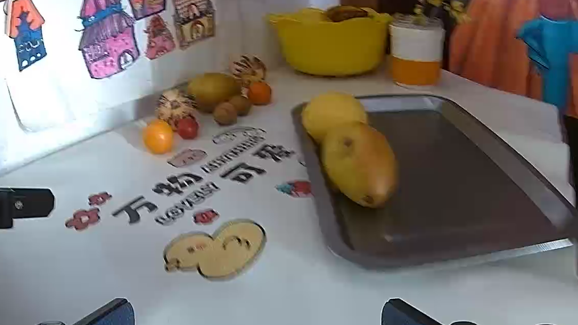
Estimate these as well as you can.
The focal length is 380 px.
The large yellow fruit located at column 357, row 156, as compared with the small orange fruit located at column 157, row 135, is found further to the right in the image.
The move from the small red fruit located at column 189, row 128 to the yellow bowl located at column 320, row 47 in camera left/right, up/down and forward/back is 16.9 centimeters right, 15.4 centimeters up and 12.0 centimeters forward.
the depth move for the large yellow fruit located at column 357, row 156 to reach the small red fruit located at column 189, row 128, relative to the camera, is farther
Considering only the image's vertical axis, the way the large yellow fruit located at column 357, row 156 lies from the yellow bowl located at column 320, row 47 is down.
the on-screen vertical direction for getting the yellow bowl located at column 320, row 47 to the small orange fruit located at column 157, row 135 is down
